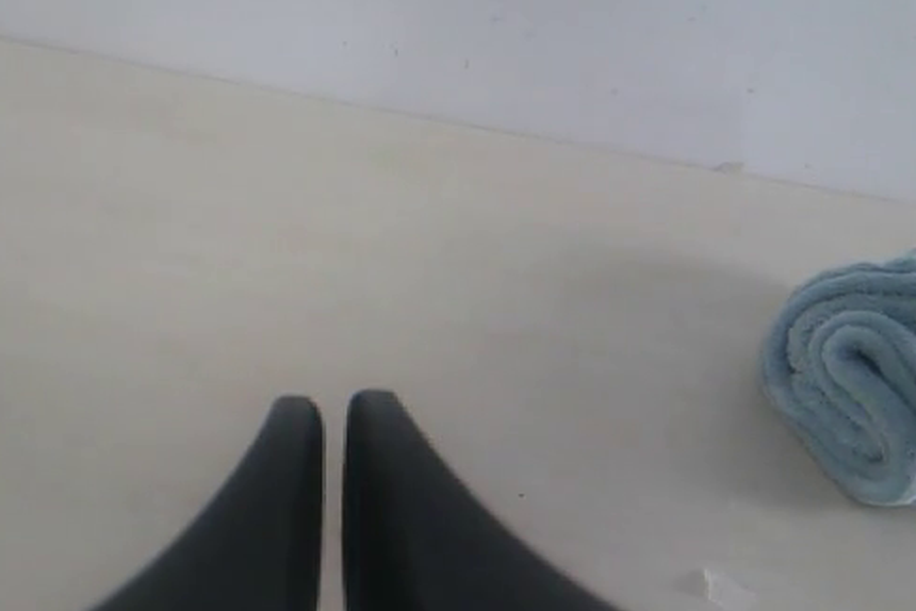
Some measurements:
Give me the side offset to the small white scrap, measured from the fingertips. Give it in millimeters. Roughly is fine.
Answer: right 145
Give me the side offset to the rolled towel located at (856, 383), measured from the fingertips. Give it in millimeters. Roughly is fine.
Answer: right 210
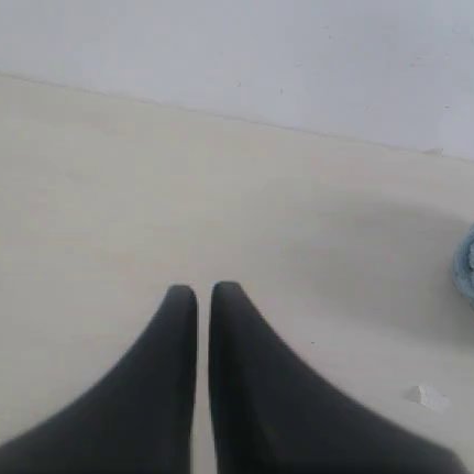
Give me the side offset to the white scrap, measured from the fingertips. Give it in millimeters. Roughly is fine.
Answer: right 143
